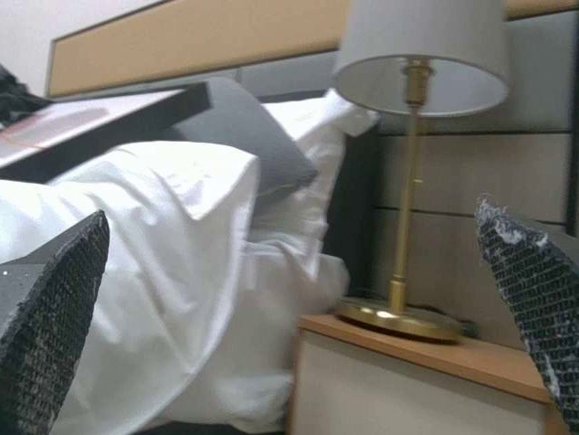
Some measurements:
what is distance of pixel (290,318) to the camera
A: 1.412 meters B: 0.762 meters
-> B
Of pixel (283,305) and pixel (370,206), which has the smaller depth?
A: pixel (370,206) B: pixel (283,305)
-> B
Relative to the camera, is pixel (276,95) nearer than pixel (280,413)?
A: Yes B: No
-> B
Who's farther from the camera here, pixel (506,194) or pixel (257,357)?
A: pixel (257,357) B: pixel (506,194)
-> B
how far pixel (257,357) from pixel (283,305)
A: 0.140 meters B: 0.078 meters
-> B
